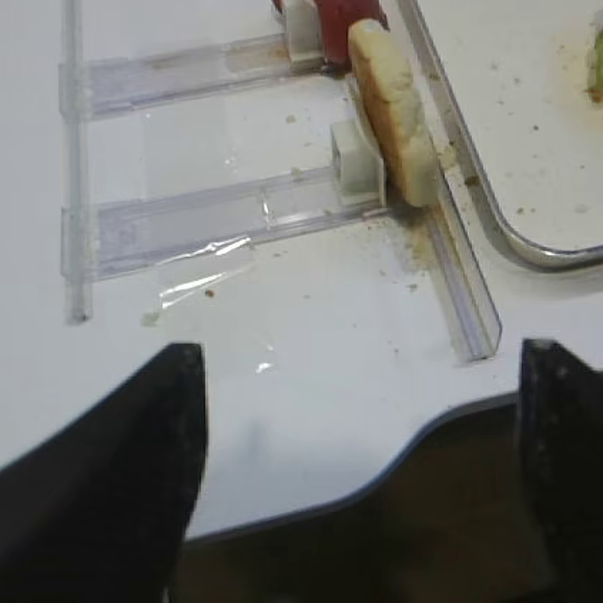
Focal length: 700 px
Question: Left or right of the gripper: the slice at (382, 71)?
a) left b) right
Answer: b

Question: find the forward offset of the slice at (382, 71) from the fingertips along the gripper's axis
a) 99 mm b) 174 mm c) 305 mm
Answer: b

